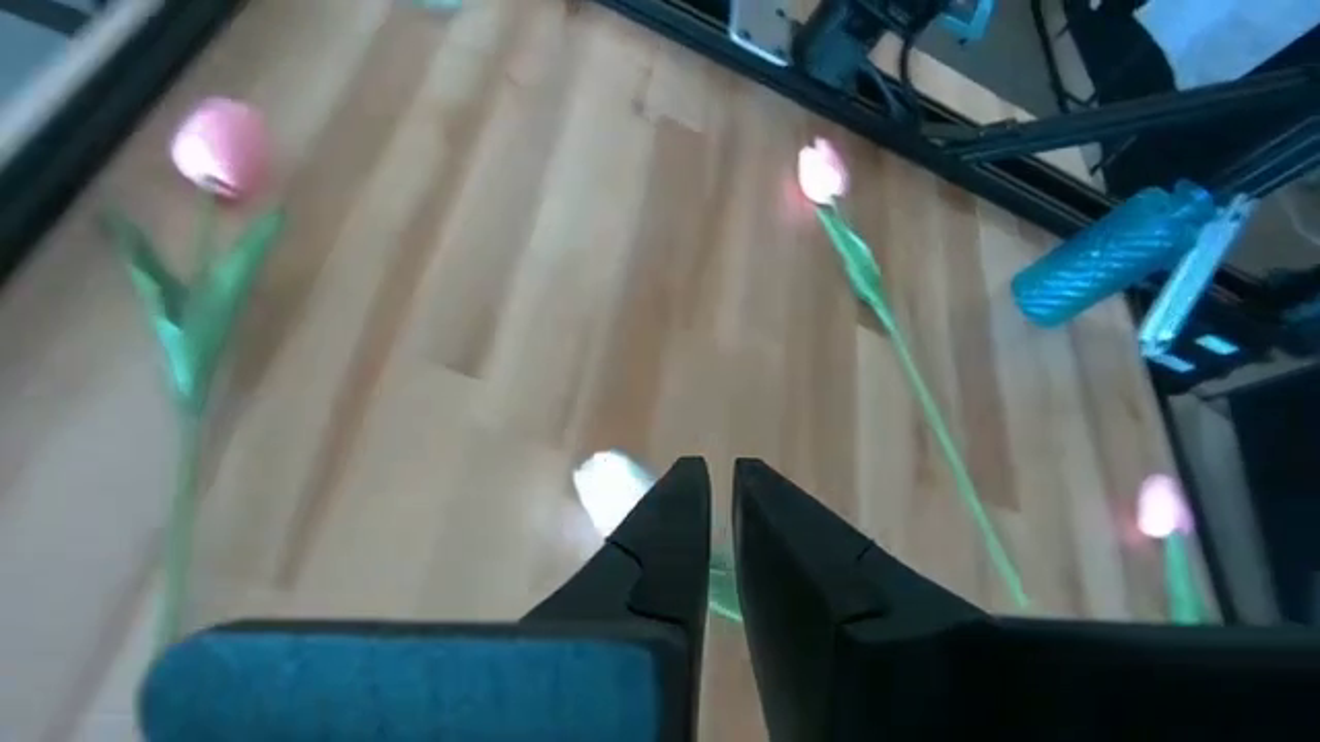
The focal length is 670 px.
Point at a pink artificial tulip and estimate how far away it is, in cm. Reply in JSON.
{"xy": [221, 143], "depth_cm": 29.6}
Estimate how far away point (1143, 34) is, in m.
2.55
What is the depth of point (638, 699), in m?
0.04
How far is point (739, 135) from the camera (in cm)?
49.8
